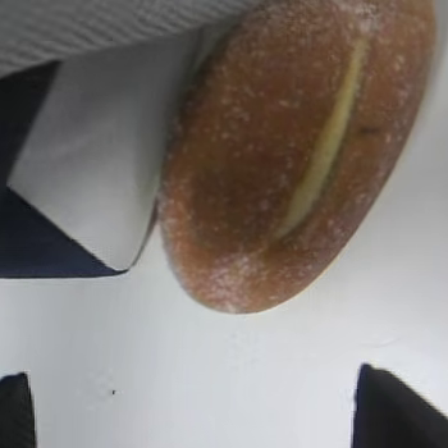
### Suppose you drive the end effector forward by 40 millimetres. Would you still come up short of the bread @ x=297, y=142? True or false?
True.

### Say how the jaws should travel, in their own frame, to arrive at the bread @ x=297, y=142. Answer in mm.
It's 30 millimetres to the right, 37 millimetres up and 72 millimetres forward.

